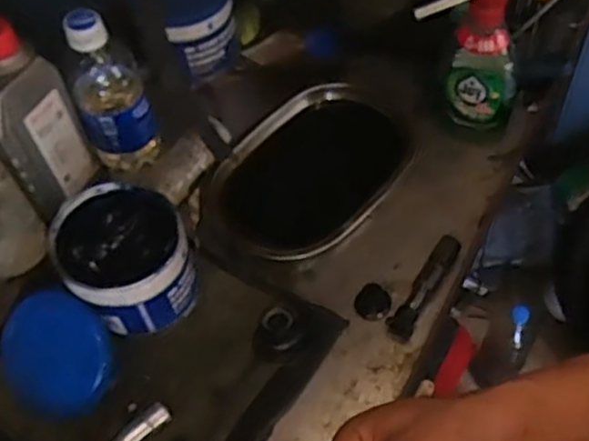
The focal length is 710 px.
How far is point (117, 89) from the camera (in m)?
0.612
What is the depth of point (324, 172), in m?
0.670
